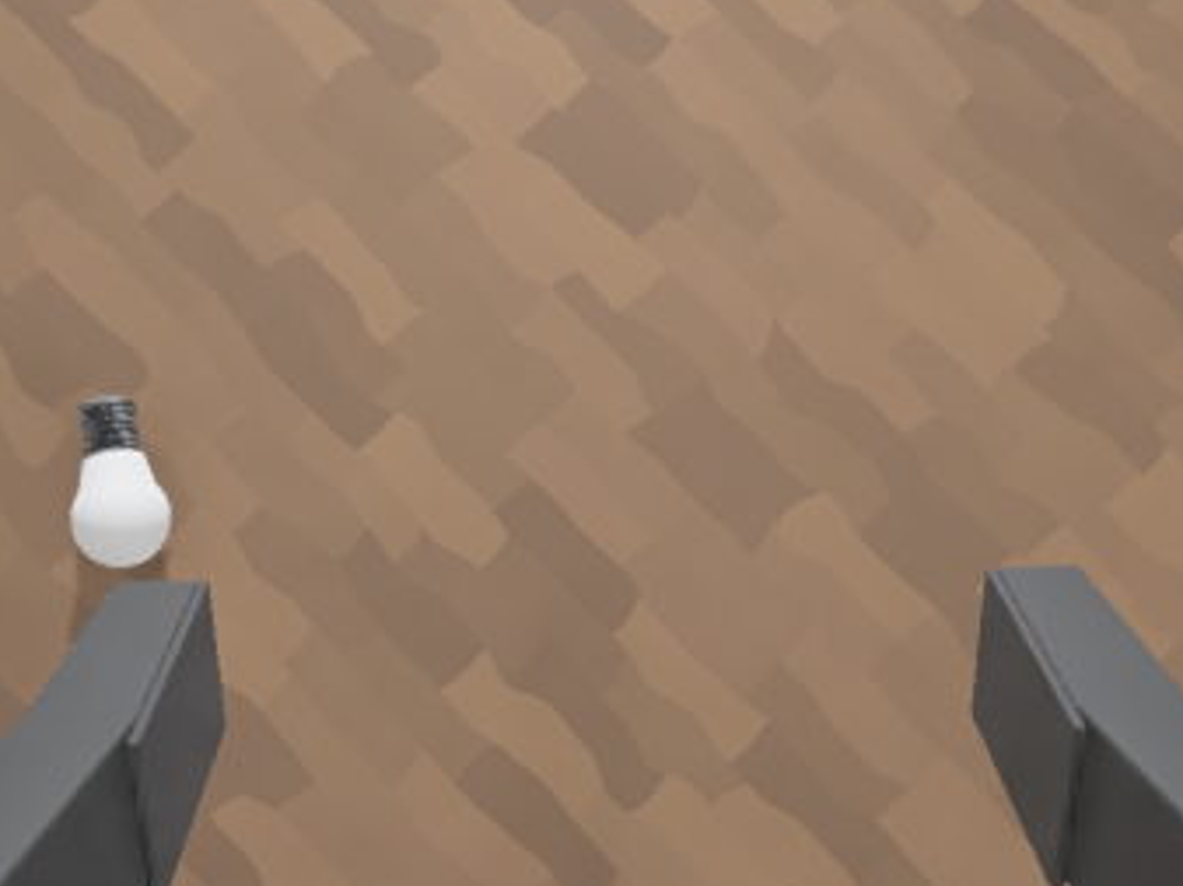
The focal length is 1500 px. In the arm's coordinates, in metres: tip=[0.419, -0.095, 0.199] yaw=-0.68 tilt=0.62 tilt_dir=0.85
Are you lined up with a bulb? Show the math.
Bulb: pixel (117, 488)
Spot straight below the gripper: (564, 695)
Error right in the picture ≈ -0.089 m
Error up in the picture ≈ 0.040 m
Picture right, in the arm's axes = (cos(yaw), sin(yaw)) = (cos(-0.68), sin(-0.68)) = (0.778, -0.629)
Picture up, in the arm's axes = (-sin(yaw), cos(yaw)) = (0.629, 0.778)
Move = error right × picture right + error up × picture up = -0.089 × (0.778, -0.629) + 0.040 × (0.629, 0.778) = (-0.044, 0.087) m
Target = tip + move = (0.419, -0.095) + (-0.044, 0.087) = (0.375, -0.008) m
Length of the move = √((-0.044)² + 0.087²) = 0.097 m
Lined up (within 0.02 m)? 0.097 ≥ 0.02, so no
